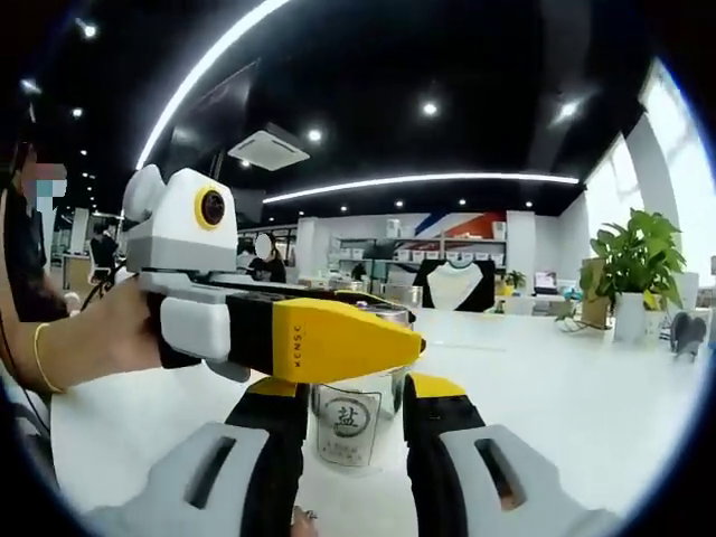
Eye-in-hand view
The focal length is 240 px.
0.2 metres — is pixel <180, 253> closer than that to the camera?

yes

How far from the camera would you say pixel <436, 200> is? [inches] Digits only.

207.4

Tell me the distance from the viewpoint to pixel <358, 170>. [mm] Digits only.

4259

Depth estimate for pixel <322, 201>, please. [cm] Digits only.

566.8

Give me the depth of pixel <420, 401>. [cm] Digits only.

7.0

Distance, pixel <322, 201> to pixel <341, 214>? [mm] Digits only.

586

